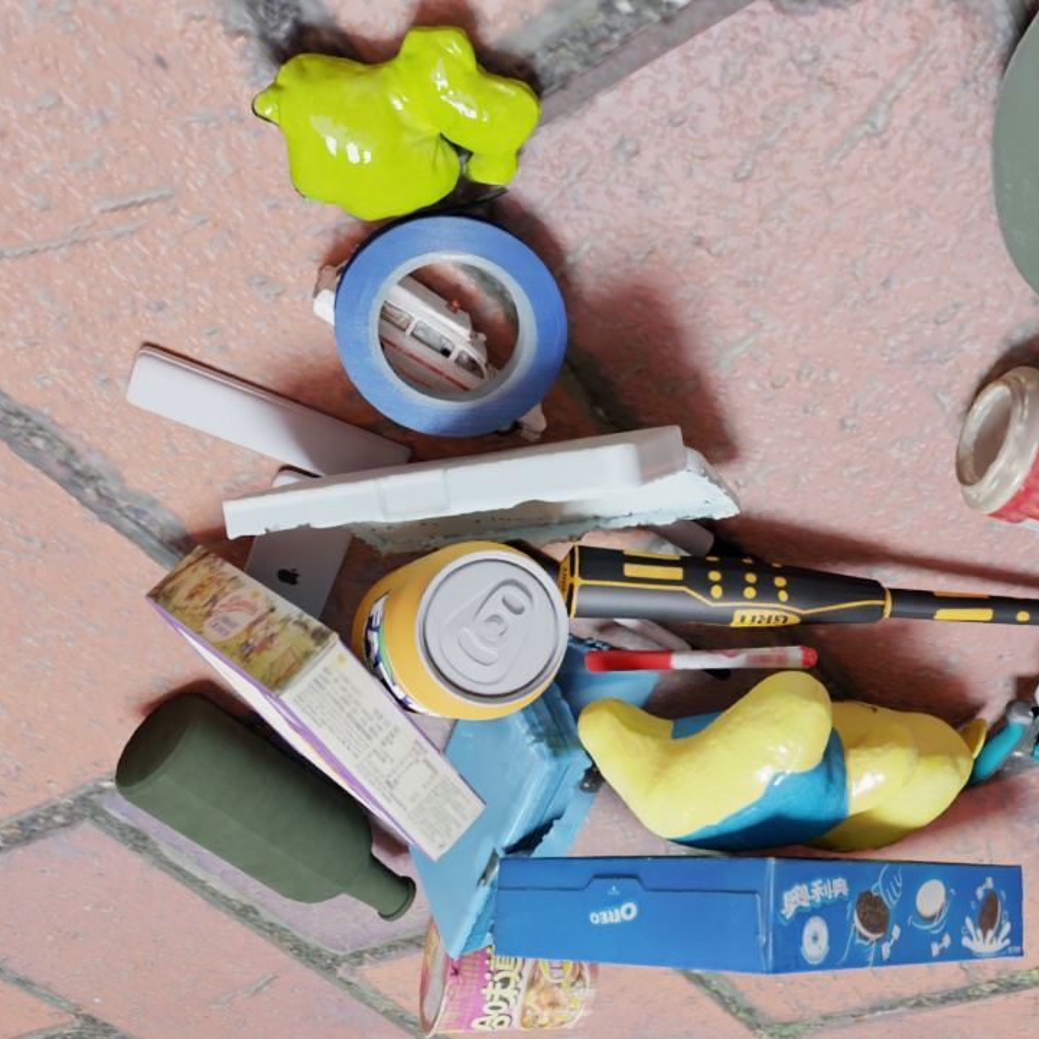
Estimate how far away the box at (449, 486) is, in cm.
59.1
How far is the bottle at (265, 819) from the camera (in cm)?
81.8
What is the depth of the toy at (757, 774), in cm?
70.2
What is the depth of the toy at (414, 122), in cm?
50.1
